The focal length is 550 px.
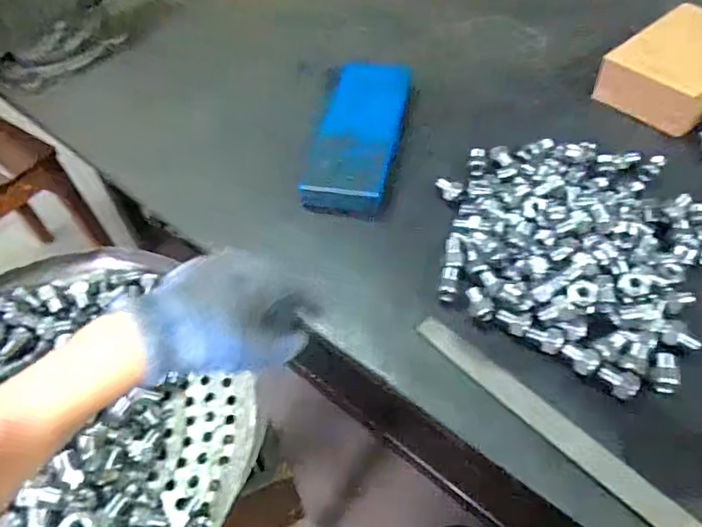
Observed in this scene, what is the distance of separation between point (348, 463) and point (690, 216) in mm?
695

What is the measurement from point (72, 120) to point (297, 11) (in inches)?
16.36

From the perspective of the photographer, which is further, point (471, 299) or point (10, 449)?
point (471, 299)

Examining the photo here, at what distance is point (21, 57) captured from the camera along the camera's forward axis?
29.43 inches

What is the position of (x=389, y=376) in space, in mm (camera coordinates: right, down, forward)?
(34, 100, 487)

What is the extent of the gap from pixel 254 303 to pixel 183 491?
0.242 meters

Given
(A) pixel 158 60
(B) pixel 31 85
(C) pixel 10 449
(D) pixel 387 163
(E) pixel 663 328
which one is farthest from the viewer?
(A) pixel 158 60

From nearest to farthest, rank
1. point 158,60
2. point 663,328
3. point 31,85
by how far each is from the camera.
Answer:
point 663,328 < point 31,85 < point 158,60

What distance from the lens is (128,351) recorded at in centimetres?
29.0

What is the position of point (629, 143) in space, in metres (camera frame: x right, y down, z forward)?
(0.347, -0.149, 0.685)

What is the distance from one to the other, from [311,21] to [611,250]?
697 mm

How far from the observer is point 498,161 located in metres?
0.616

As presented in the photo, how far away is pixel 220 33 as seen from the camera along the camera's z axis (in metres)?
0.921

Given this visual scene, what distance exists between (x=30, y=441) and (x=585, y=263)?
0.427 meters

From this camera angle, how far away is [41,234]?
1.438 meters

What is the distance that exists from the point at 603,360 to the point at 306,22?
2.508 ft

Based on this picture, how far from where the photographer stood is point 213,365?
1.054 ft

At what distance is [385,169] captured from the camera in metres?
0.599

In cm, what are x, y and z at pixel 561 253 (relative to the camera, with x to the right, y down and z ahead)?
(19.1, -0.9, 49.8)

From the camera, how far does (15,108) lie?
82.4cm

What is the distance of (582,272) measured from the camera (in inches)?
18.87

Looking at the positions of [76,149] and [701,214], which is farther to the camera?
[76,149]

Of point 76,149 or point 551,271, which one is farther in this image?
point 76,149
